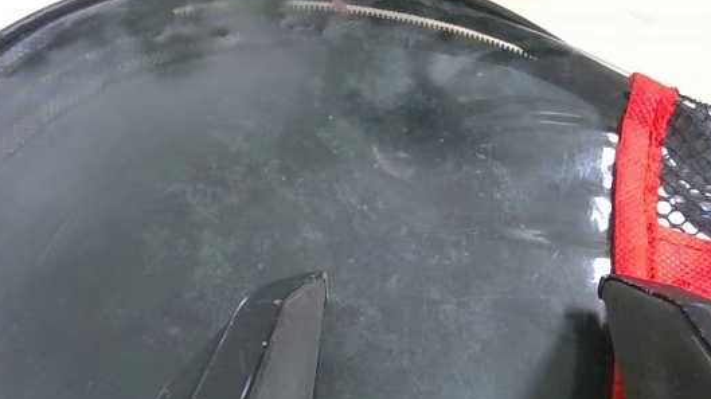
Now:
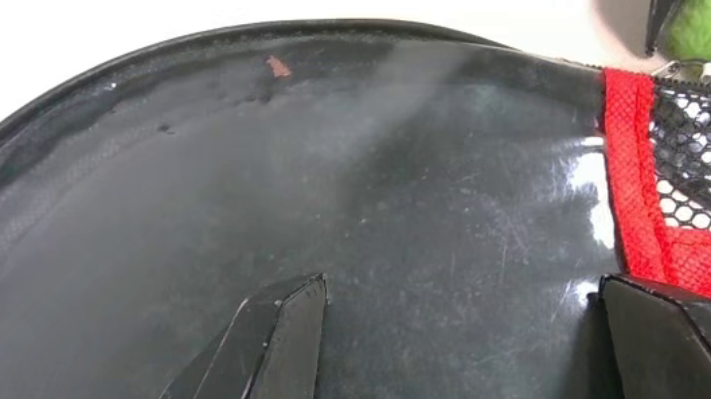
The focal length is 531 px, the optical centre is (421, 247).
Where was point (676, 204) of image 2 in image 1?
moved
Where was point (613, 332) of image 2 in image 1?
on the gripper
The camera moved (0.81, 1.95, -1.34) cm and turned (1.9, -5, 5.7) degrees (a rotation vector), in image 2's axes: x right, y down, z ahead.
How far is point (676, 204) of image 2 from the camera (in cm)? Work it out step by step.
In image 1: it moved, so can't triangulate
Estimated depth ≈ 11.4 cm
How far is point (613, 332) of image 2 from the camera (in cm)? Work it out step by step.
In image 1: it moves with the camera, so can't triangulate
Estimated depth ≈ 10.3 cm
